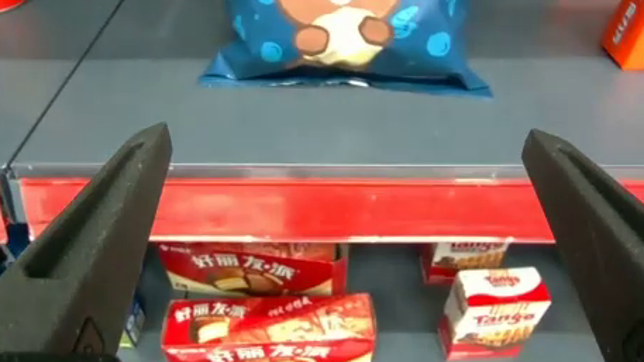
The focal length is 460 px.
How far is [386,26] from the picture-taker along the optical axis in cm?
26.2

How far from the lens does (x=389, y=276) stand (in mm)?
618

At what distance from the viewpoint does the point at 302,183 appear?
0.845 feet

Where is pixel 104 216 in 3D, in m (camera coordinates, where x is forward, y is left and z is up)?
(0.090, 0.042, -0.007)

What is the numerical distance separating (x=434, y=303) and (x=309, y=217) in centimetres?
38.4

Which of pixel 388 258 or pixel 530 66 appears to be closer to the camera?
pixel 530 66

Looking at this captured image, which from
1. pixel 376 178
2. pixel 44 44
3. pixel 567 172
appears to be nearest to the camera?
pixel 567 172

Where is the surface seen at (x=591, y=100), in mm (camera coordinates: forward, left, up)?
(307, -180, 54)

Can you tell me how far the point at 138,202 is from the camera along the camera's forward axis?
0.10m

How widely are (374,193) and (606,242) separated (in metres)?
0.17

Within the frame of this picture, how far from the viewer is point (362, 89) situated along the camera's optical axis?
1.004 feet

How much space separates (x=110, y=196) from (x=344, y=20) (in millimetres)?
198

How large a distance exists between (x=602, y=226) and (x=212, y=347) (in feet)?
1.48

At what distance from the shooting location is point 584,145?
0.28 meters

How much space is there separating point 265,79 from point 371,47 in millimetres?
77

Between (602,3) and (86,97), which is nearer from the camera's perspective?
(86,97)

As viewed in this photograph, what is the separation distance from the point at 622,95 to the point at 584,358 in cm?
39.2

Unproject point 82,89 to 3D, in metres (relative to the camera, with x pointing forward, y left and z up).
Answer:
(0.307, 0.162, 0.062)

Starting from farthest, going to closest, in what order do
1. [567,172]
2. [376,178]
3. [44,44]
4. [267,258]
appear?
[267,258]
[44,44]
[376,178]
[567,172]

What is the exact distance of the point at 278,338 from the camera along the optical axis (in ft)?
1.58

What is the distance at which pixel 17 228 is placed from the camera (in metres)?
0.29

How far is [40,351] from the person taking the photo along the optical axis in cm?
6.5

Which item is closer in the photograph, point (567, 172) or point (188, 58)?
point (567, 172)
